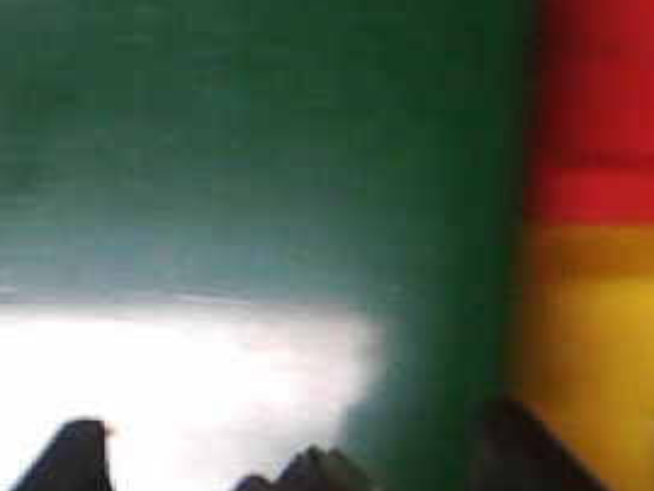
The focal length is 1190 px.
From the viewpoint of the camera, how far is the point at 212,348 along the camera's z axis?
268mm

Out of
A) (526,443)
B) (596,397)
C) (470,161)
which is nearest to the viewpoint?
(526,443)

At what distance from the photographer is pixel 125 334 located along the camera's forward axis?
0.270 metres

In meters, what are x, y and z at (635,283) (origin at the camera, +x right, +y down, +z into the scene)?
(0.082, 0.010, 0.323)

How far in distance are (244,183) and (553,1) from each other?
4.63 inches

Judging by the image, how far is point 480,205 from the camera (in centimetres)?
26.5

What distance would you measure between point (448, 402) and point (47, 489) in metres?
0.171

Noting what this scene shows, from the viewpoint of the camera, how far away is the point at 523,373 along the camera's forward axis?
1.069ft

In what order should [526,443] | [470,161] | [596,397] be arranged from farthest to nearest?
[596,397]
[470,161]
[526,443]

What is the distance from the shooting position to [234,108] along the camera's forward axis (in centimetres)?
27.4

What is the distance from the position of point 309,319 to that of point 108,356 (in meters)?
0.047

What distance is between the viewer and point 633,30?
13.09 inches

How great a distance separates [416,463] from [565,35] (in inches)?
5.38

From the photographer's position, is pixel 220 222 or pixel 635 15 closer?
pixel 220 222

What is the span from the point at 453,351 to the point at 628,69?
0.373 ft

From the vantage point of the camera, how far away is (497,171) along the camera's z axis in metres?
0.265

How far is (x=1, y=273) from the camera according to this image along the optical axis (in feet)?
0.902

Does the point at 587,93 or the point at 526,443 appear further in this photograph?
the point at 587,93

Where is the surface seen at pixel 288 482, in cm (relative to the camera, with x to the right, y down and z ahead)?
(-0.5, 3.1, 15.7)

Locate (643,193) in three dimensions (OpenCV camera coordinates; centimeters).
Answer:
(7.8, -1.3, 29.8)

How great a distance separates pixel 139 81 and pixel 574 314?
0.133m

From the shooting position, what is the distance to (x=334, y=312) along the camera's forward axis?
0.872 ft
